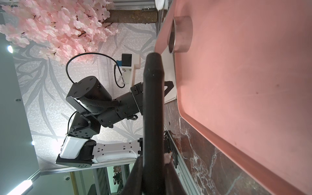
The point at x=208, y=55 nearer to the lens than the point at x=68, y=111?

yes

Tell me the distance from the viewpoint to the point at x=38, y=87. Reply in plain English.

Looking through the camera, the point at x=38, y=87 is about 29.0 in away.

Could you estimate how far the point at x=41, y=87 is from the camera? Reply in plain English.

In camera coordinates, the point at x=41, y=87 has a depth of 29.1 in.

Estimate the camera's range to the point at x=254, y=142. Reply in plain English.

The estimated depth of the point at x=254, y=142 from the camera is 4.4 in.

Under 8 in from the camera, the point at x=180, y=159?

no

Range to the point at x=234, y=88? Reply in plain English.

The distance between the lens and the point at x=234, y=88 is 5.1 in.

